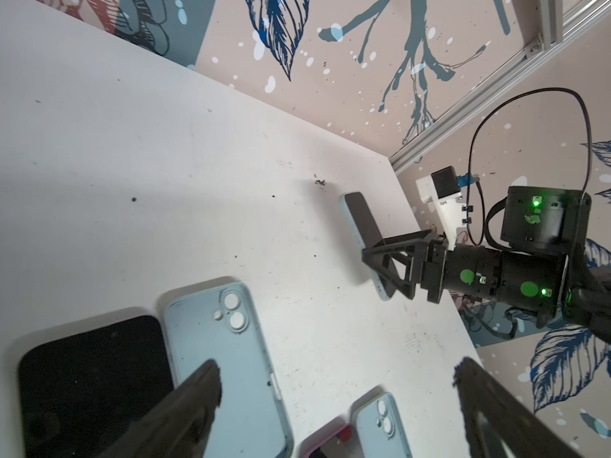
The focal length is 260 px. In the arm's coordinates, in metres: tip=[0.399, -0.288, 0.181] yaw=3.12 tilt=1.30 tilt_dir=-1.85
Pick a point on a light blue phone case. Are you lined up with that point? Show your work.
Light blue phone case: pixel (375, 420)
Spot straight below the gripper: (176, 423)
Error right in the picture ≈ 0.214 m
Error up in the picture ≈ 0.016 m
Picture right, in the arm's axes = (cos(yaw), sin(yaw)) = (cos(3.12), sin(3.12)) = (-1.000, 0.022)
Picture up, in the arm's axes = (-sin(yaw), cos(yaw)) = (-0.022, -1.000)
Move = error right * picture right + error up * picture up = 0.214 * (-1.000, 0.022) + 0.016 * (-0.022, -1.000) = (-0.214, -0.011) m
Target = tip + move = (0.399, -0.288) + (-0.214, -0.011) = (0.185, -0.299) m
Distance to move = sqrt((-0.214)^2 + (-0.011)^2) = 0.214 m
Lined up (within 0.02 m)? 0.214 >= 0.02, so no
